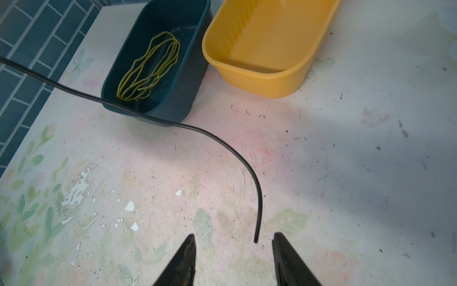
**Is the gripper located right or left of the yellow bin located at <264, 37> in the camera view?**
left

**What horizontal direction, left or right, takes the dark teal bin located at <183, 17> to the yellow bin located at <264, 37> in this picture?**
right

**Should the gripper move down or up in the image to line up with the yellow bin located at <264, 37>?**
up

**Hey, if I want the gripper to line up with the dark teal bin located at <183, 17>, should it head down or up in the picture?**
up

